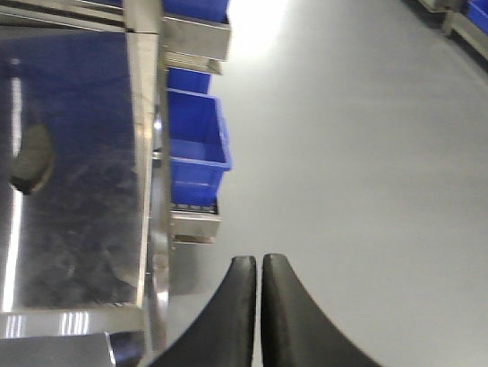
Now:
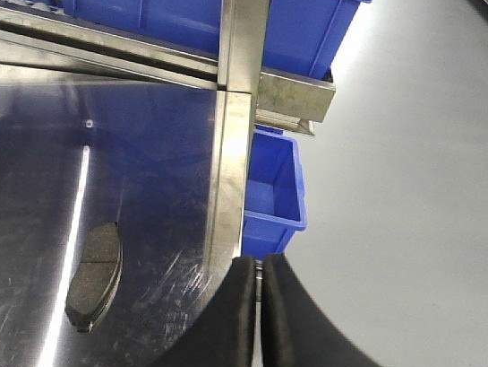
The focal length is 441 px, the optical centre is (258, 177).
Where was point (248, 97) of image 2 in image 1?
[154, 36]
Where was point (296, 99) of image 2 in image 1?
[199, 39]
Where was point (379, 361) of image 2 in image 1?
[309, 283]
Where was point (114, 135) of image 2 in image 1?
[37, 69]
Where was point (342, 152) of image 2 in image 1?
[267, 115]
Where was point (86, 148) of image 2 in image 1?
[14, 79]
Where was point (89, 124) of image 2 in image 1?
[16, 62]
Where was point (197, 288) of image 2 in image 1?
[118, 163]
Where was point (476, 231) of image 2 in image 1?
[388, 170]
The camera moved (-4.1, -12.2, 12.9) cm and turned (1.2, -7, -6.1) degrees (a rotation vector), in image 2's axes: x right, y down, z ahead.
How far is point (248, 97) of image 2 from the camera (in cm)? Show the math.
In image 1: (154, 36)
Lens distortion: small
Corrected for the turn = (154, 36) rotated by (-1.2, 7, 6.1) degrees = (225, 42)
Shift in y = 42 - 97 = -55 px
Pixels from centre = 42 - 177 = -135 px
Depth = (focal length * move down - pixels from centre * move ahead) / shift = (441 * (-12.2) - (-135) * 12.9) / (-55) = (-5380.2 - (-1741.5)) / (-55) = -3638.7 / (-55) = 66.2 cm
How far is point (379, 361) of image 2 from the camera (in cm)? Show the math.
In image 1: (309, 283)
Lens distortion: small
Corrected for the turn = (309, 283) rotated by (-1.2, 7, 6.1) degrees = (353, 303)
Shift in y = 303 - 361 = -58 px
Pixels from centre = 303 - 177 = 126 px
Depth = (focal length * move down - pixels from centre * move ahead) / shift = (441 * (-12.2) - 126 * 12.9) / (-58) = (-5380.2 - 1625.4) / (-58) = -7005.6 / (-58) = 120.8 cm
